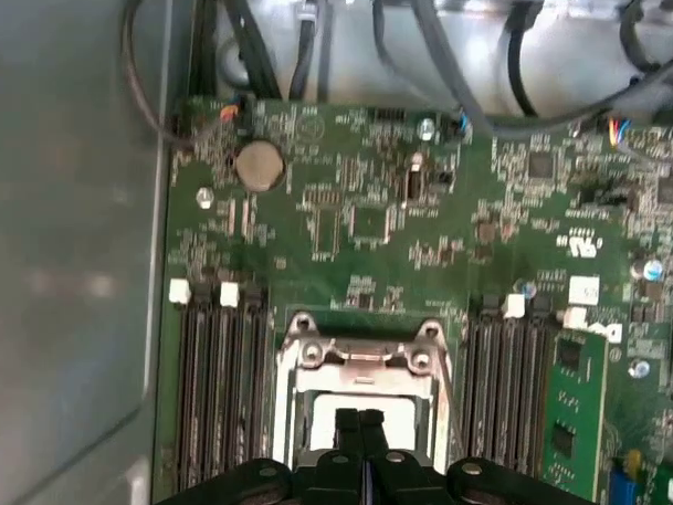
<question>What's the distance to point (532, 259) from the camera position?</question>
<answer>I'd say 19.1 centimetres.</answer>
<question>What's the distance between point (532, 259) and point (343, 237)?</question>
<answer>The distance is about 8.3 centimetres.</answer>
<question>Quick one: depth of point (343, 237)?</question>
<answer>That's 19.2 centimetres.</answer>
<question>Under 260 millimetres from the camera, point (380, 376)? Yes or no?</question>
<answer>yes</answer>
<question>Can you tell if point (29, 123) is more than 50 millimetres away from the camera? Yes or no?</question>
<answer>yes</answer>
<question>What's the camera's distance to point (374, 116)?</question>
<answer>Point (374, 116) sits about 19.2 centimetres away.</answer>
